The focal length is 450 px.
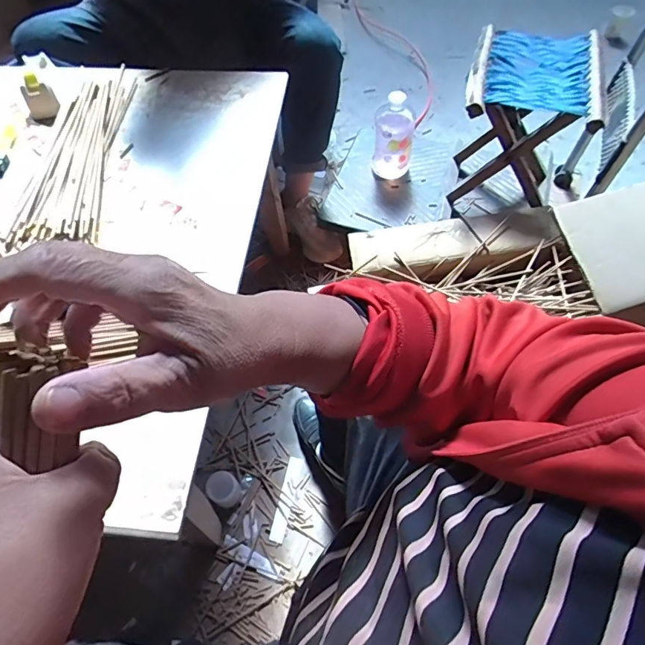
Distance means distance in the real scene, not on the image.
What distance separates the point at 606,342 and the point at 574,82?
2.639ft

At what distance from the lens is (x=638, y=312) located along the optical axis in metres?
0.574

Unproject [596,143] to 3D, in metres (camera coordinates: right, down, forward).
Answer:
(0.693, -0.453, 1.152)

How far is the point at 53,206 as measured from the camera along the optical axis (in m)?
0.642

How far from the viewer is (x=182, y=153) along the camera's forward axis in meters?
0.725

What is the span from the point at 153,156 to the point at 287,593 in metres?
0.760

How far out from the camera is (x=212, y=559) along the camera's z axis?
80.6 cm

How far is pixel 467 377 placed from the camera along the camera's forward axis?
0.294m

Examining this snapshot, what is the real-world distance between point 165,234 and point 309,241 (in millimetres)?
525

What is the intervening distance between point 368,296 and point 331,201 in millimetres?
869

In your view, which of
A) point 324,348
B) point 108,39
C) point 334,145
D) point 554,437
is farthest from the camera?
point 334,145

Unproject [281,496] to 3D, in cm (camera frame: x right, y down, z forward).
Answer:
(-7.8, 32.7, 85.6)

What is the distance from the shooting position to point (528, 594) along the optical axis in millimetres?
180

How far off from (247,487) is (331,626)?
0.665 meters

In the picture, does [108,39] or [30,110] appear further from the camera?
[108,39]

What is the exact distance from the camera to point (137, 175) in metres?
0.701

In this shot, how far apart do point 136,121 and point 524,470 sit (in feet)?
2.665

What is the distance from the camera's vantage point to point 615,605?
164 mm

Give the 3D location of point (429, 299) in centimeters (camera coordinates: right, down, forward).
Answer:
(7.1, -1.5, 29.9)

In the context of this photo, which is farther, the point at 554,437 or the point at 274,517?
the point at 274,517

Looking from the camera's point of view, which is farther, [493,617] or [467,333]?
[467,333]

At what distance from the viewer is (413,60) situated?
161.7cm

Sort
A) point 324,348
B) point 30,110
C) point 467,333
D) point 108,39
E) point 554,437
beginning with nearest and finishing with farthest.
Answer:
point 554,437 < point 324,348 < point 467,333 < point 30,110 < point 108,39
